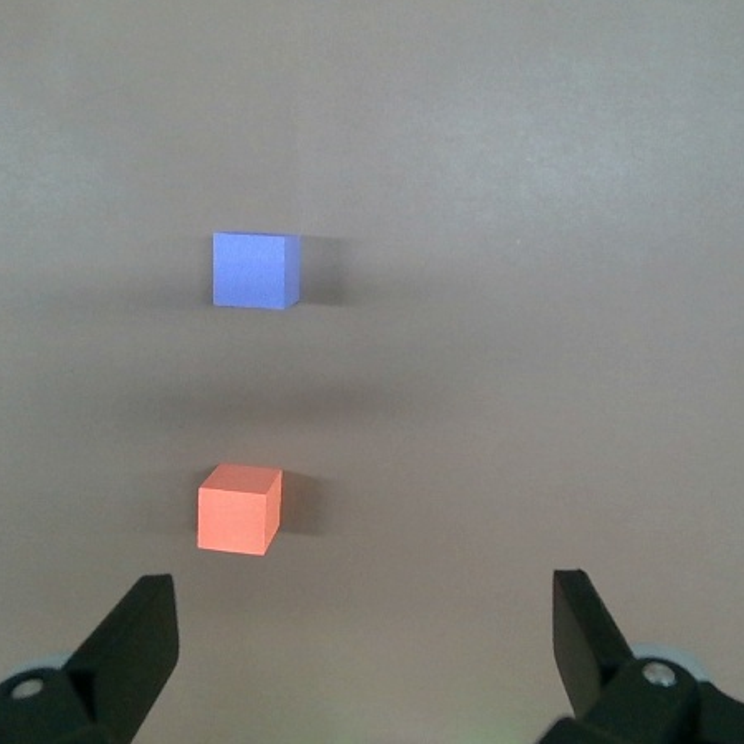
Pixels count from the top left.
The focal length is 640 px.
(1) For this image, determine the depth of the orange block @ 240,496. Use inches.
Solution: 22.3 inches.
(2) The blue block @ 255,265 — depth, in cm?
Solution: 52.0 centimeters.
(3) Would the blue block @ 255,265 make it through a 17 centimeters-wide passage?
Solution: Yes.
